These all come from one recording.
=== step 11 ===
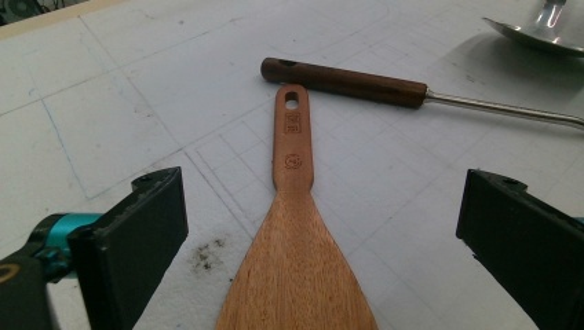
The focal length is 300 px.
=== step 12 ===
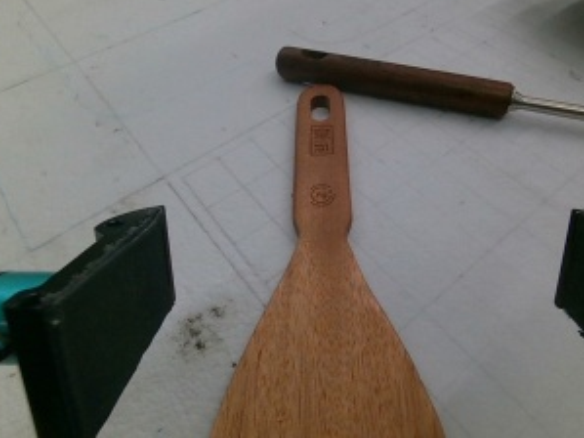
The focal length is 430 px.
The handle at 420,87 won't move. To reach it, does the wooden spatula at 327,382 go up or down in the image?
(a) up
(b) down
(a) up
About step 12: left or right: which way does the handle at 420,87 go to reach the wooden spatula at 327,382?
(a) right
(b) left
(b) left
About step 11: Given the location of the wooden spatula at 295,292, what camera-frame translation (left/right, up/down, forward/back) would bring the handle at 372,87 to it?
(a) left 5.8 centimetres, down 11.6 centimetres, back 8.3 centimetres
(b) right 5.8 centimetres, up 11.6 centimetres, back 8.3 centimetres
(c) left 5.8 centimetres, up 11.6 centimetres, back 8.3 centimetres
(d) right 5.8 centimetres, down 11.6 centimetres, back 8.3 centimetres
(a) left 5.8 centimetres, down 11.6 centimetres, back 8.3 centimetres
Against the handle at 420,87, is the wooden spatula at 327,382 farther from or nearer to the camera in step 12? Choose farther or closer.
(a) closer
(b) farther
(a) closer
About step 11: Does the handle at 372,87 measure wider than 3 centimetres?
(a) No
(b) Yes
(a) No
